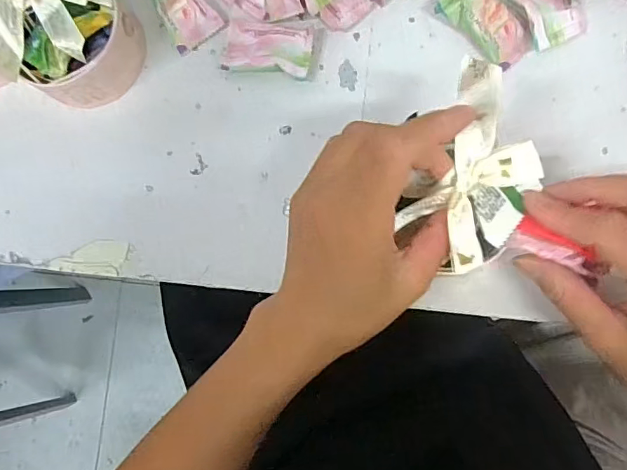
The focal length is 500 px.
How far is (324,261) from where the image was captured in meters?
0.235

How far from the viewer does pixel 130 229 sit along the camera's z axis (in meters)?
0.346

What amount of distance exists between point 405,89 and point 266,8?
0.111 meters

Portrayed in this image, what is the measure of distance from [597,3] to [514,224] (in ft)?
0.567

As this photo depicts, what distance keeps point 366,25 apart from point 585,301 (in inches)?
8.74

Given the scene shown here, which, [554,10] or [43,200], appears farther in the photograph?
[43,200]

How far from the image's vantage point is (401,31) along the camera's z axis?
33.7 centimetres

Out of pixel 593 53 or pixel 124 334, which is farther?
pixel 124 334

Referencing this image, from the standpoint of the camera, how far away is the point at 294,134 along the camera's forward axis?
0.337 meters

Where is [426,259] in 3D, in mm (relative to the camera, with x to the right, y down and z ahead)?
(56, 12, 247)

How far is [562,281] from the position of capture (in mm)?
257

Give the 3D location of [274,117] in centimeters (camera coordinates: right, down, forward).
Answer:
(-2.7, -8.0, 34.0)

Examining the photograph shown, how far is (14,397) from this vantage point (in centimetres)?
121.9

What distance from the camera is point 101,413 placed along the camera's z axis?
114.4cm

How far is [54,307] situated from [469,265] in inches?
43.34

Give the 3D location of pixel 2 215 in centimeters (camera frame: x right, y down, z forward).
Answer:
(-22.6, -1.5, 36.3)

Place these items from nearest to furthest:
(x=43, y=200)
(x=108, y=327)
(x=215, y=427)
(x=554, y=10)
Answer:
(x=215, y=427) < (x=554, y=10) < (x=43, y=200) < (x=108, y=327)

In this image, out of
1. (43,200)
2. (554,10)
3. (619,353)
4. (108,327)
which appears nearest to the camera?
(619,353)

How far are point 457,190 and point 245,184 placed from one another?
0.149 metres

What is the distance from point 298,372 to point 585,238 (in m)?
0.155

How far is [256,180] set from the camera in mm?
337

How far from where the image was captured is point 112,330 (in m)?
1.149
